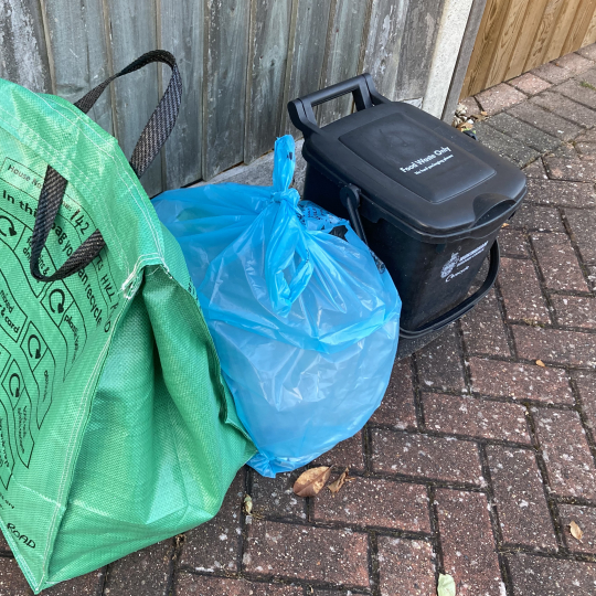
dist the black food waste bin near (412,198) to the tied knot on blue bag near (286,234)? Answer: The real-world distance between the black food waste bin near (412,198) and the tied knot on blue bag near (286,234) is approximately 22 cm.
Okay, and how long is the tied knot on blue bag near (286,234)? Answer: Measured end to end, the tied knot on blue bag near (286,234) is approximately 27 cm.
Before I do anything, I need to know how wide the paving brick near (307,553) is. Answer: The paving brick near (307,553) has a width of 8 cm.
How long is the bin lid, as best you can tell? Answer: At its longest, the bin lid measures roughly 36 cm.
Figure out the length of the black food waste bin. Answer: At full length, the black food waste bin measures close to 43 cm.
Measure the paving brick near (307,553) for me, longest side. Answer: The length of the paving brick near (307,553) is about 19 cm.
